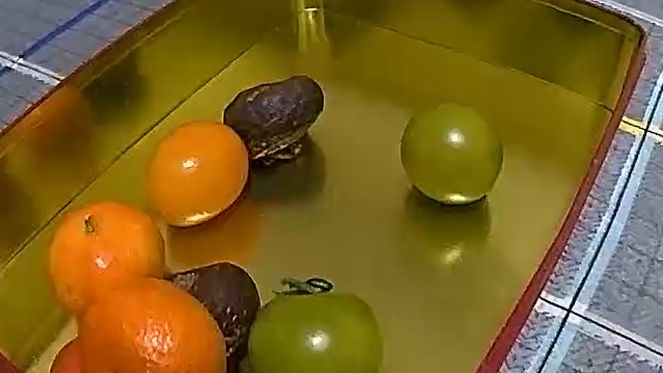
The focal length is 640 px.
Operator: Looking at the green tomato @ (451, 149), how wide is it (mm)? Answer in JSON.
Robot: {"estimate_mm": 35}
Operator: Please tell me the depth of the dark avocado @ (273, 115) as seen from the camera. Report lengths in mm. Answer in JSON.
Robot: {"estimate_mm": 226}
